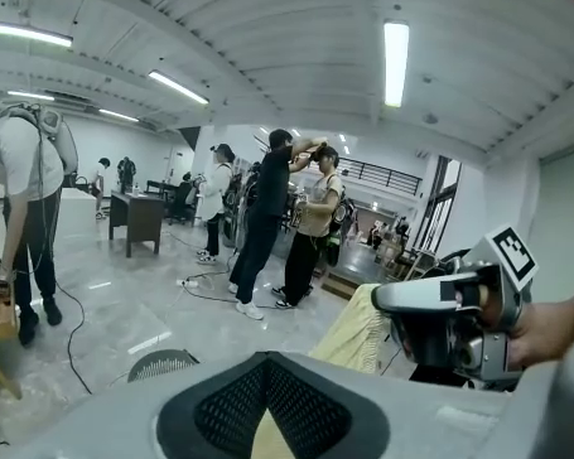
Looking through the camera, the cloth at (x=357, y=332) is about sixteen centimetres away.
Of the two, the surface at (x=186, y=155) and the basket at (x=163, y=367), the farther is the surface at (x=186, y=155).
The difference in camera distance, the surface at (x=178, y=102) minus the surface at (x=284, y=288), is one hundred sixty-five centimetres.
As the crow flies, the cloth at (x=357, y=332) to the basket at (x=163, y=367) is one hundred centimetres.
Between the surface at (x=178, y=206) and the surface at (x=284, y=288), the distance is three hundred sixty-nine centimetres.
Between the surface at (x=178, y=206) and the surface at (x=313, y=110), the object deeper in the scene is the surface at (x=178, y=206).
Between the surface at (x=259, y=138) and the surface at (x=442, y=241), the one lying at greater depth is the surface at (x=259, y=138).
